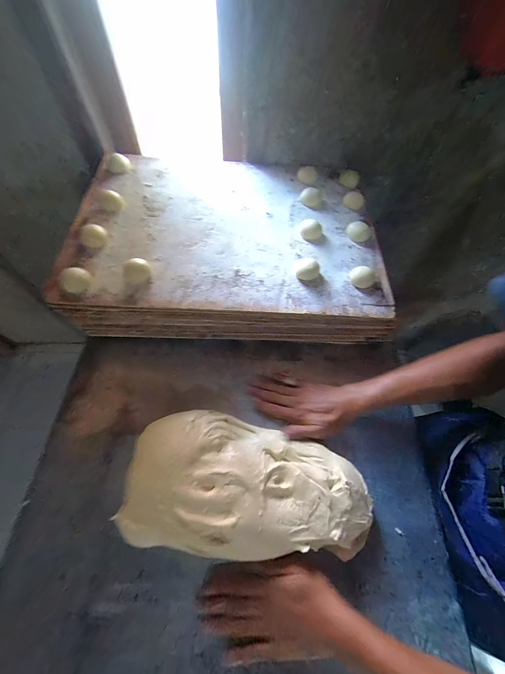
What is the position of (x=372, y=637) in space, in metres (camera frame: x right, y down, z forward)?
(0.136, 0.341, 0.296)

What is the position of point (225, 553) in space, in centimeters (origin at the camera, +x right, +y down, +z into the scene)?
(-3.5, 28.2, 34.0)

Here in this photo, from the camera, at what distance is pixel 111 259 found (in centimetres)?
49.3

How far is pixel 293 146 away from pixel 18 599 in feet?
3.096

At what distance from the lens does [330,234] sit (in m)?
0.548

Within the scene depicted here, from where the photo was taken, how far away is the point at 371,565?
38.0 centimetres

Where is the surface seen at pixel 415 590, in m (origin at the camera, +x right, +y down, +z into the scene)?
(0.228, 0.353, 0.363)

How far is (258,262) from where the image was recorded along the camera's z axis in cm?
50.2

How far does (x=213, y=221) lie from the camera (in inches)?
21.63

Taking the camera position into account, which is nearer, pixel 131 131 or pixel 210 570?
pixel 210 570

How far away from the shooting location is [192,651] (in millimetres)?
324

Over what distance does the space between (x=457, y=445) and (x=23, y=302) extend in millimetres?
1764

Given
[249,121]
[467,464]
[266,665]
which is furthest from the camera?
[249,121]

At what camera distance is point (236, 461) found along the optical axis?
0.384m

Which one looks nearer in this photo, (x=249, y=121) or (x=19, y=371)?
(x=249, y=121)

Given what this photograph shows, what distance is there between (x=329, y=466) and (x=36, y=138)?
38.60 inches

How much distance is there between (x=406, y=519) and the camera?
1.324ft

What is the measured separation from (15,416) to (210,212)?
1.494 metres

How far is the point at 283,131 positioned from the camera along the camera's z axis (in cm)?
60.9

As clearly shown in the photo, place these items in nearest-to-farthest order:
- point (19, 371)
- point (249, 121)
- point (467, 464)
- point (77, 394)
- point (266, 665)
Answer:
1. point (266, 665)
2. point (467, 464)
3. point (77, 394)
4. point (249, 121)
5. point (19, 371)

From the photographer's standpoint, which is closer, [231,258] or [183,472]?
[183,472]

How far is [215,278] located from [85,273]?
0.226m

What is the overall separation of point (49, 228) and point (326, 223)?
34.91 inches
